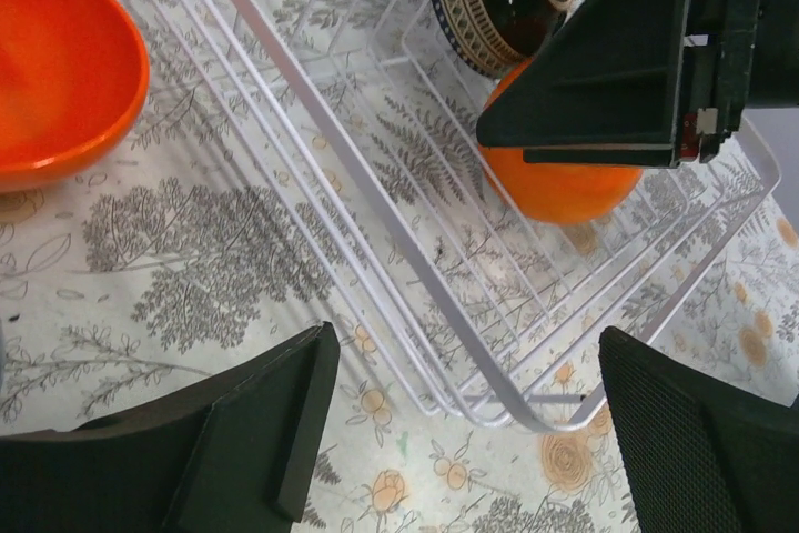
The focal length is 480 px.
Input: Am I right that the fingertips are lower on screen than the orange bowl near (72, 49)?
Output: yes
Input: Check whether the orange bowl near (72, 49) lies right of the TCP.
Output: no
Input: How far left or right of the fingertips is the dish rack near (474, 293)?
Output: right by 0.004 m
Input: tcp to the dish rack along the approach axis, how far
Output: 0.104 m
